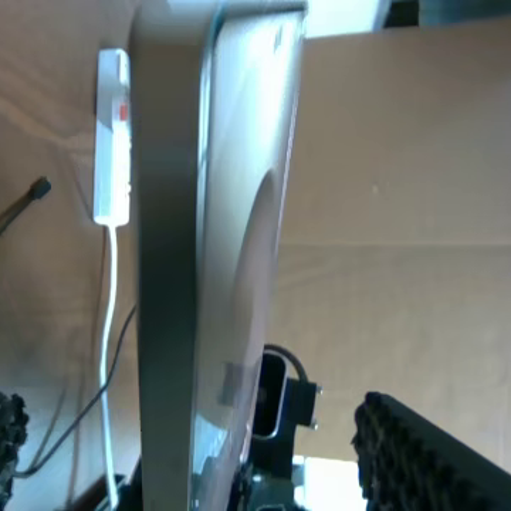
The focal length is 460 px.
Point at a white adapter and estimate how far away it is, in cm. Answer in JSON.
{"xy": [112, 77], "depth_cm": 52.9}
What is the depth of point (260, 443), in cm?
22.9
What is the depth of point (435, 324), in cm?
81.4
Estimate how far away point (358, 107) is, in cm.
86.2
